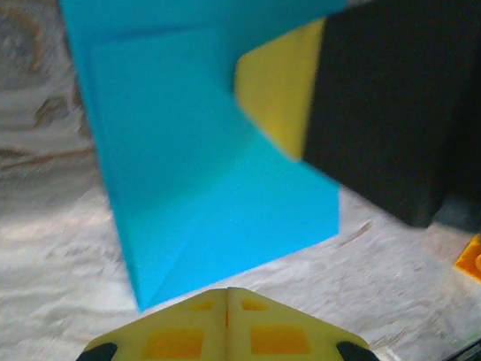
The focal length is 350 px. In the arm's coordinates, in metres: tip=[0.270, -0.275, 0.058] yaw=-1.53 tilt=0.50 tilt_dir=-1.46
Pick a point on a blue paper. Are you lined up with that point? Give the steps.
Blue paper: pixel (210, 203)
Where the gripper would land: (168, 231)
Gap right in the image ≈ 0.017 m
Gap up in the image ≈ 0.007 m
Image right, in the arm's axes = (cos(yaw), sin(yaw)) = (cos(-1.53), sin(-1.53)) = (0.041, -0.999)
Image up, in the arm's axes = (-sin(yaw), cos(yaw)) = (0.999, 0.041)
Move = gap right × image right + gap up × image up = 0.017 × (0.041, -0.999) + 0.007 × (0.999, 0.041) = (0.008, -0.017) m
New position = tip + move = (0.270, -0.275) + (0.008, -0.017) = (0.278, -0.292) m
Distance to move = √(0.008² + (-0.017)²) = 0.019 m
Lined up (within 0.02 m)? 0.019 < 0.02, so yes
